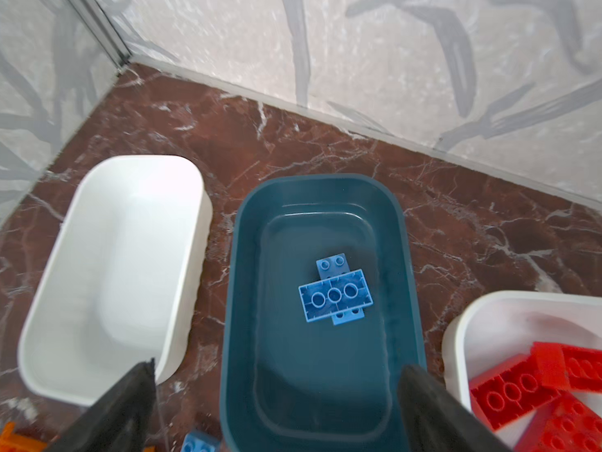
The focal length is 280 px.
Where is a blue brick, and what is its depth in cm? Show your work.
Location: (194, 444)
Edge pixels: (182, 446), (219, 446)
Span in pixels = 219 - 182 = 37 px
Physical span ≈ 3.5 cm
Depth = focal length * physical span / span in pixels = 280 * 3.5 / 37 = 26.5 cm
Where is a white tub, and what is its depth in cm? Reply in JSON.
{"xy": [109, 317], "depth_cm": 34.1}
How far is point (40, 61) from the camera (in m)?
0.460
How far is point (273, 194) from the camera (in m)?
0.314
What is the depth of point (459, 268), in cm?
29.7
